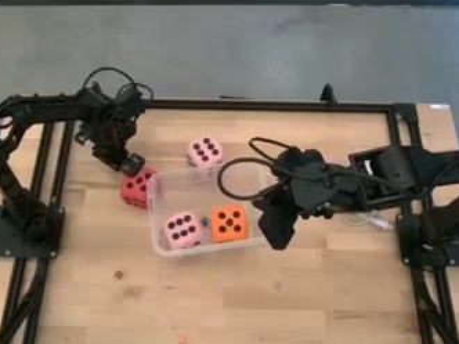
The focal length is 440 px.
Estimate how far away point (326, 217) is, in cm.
66.6
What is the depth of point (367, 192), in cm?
57.8
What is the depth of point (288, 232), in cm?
66.2
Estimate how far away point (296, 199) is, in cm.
67.6
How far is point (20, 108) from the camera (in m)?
0.737
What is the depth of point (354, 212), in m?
0.628
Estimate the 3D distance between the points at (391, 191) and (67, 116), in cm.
59.3
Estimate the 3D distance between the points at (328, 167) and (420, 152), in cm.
13.7
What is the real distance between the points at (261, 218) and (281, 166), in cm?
8.3
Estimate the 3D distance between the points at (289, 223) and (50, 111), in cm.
46.6
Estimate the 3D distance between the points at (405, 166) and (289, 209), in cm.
18.4
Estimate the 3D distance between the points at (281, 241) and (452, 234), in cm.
44.7
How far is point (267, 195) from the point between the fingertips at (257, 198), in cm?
1.8
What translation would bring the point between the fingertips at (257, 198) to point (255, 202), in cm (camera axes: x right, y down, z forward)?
-0.6, 0.6, -1.9
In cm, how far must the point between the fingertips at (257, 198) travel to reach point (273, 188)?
3.5
